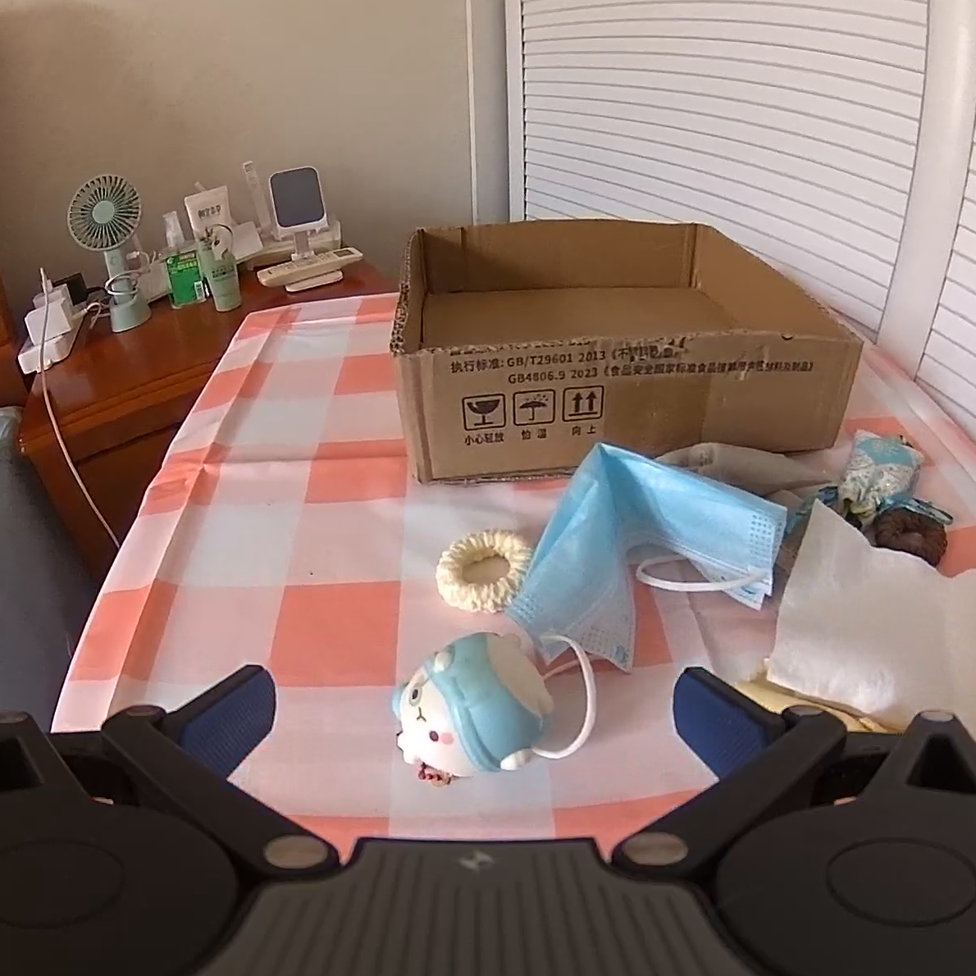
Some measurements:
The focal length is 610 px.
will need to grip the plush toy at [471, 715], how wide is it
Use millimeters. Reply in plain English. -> The breadth of the plush toy at [471, 715] is about 51 mm.
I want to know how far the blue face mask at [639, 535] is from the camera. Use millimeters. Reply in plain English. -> The blue face mask at [639, 535] lies at roughly 260 mm from the camera.
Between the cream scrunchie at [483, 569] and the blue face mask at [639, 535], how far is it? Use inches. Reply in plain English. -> The actual distance between the blue face mask at [639, 535] and the cream scrunchie at [483, 569] is close to 2.7 in.
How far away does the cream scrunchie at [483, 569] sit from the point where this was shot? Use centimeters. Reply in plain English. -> The cream scrunchie at [483, 569] is at a depth of 26.9 cm.
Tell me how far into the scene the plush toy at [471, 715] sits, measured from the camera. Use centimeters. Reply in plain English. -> The plush toy at [471, 715] sits 17.6 cm from the camera.
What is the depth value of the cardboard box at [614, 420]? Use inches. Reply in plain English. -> From where the picture was taken, the cardboard box at [614, 420] is about 11.5 in away.
